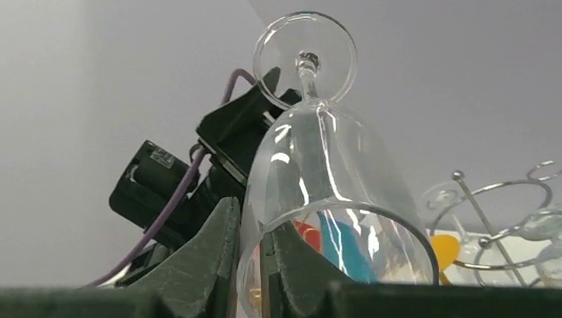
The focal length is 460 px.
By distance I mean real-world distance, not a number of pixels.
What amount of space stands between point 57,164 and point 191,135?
253mm

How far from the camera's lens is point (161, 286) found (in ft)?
0.253

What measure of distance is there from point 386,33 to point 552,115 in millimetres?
287

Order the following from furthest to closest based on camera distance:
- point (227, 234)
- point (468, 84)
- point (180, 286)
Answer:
point (468, 84)
point (227, 234)
point (180, 286)

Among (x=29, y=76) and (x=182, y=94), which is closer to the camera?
(x=29, y=76)

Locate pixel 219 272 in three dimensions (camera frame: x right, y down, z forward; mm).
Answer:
(-12, 22, 88)

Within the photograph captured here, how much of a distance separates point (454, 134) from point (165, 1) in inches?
24.04

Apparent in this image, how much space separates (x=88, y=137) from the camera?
2.681ft

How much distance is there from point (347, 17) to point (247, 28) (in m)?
0.246

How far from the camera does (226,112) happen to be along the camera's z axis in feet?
1.080

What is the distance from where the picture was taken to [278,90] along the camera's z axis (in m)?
0.312

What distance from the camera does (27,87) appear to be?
774mm

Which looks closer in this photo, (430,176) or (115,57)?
(115,57)

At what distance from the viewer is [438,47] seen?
74.2 centimetres

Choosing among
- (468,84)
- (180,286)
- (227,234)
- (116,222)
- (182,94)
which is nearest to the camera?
(180,286)

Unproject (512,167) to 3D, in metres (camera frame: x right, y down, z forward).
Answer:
(0.392, 0.015, 0.793)

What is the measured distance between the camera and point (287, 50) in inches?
11.94

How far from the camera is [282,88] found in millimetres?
312

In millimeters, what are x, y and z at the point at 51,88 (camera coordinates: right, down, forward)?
(-411, -125, 791)

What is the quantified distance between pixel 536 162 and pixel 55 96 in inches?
32.44

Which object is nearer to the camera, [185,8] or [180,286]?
[180,286]

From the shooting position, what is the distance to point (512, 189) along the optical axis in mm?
823

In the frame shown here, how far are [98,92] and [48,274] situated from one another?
335 millimetres
